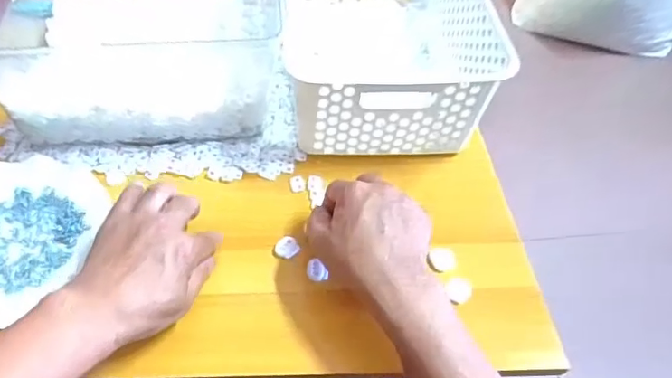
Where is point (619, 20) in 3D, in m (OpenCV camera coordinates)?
(0.723, -0.434, 1.545)

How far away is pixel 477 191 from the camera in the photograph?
57.5 cm

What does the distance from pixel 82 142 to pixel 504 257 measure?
439mm

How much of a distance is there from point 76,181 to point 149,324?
206 millimetres

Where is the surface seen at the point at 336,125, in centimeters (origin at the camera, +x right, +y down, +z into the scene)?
(-0.3, -6.1, 52.3)

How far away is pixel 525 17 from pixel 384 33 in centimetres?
113.0

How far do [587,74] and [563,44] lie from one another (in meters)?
0.12

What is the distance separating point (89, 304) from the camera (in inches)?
13.26

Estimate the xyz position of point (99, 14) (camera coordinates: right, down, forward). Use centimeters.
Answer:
(-30.0, -22.0, 64.2)

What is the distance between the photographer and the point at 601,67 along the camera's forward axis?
173.6 centimetres

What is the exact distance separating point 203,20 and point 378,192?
1.189 ft

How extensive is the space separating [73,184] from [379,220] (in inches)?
11.99

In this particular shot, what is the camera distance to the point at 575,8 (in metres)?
1.55

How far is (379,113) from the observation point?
514 mm

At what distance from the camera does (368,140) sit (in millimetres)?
542

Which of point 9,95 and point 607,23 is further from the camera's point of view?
point 607,23

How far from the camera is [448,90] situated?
50.2 centimetres

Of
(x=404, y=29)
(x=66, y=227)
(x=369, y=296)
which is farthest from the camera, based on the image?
(x=404, y=29)

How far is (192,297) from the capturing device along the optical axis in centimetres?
41.2

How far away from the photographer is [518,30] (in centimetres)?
171.1

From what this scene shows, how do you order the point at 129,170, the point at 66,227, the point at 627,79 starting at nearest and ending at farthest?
the point at 66,227 → the point at 129,170 → the point at 627,79

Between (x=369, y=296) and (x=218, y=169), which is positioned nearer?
(x=369, y=296)

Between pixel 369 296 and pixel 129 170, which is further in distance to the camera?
pixel 129 170
